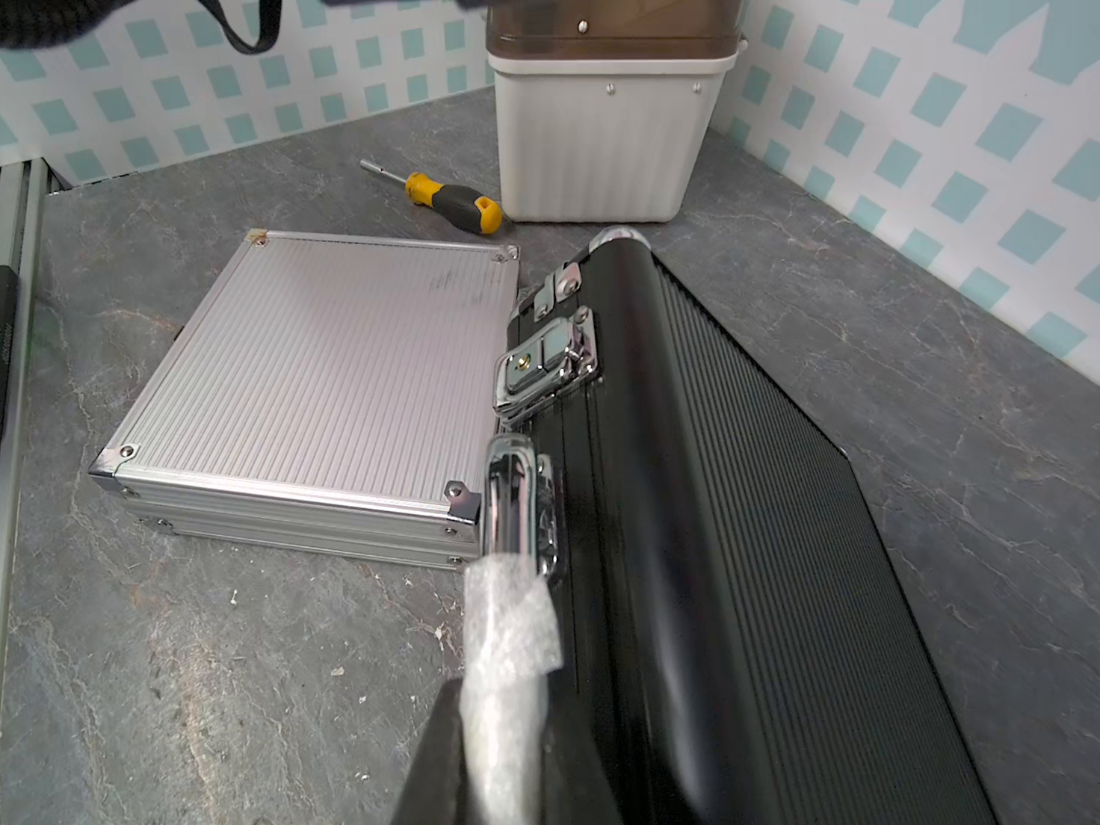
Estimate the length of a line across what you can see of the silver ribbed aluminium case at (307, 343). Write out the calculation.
Actual span ~ 21.0 cm
Edges: (280, 545), (322, 234)
Span in pixels = sqrt((322 - 280)**2 + (545 - 234)**2) = 314 px
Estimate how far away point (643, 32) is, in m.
0.352
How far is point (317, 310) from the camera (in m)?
0.326
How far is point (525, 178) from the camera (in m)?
0.436
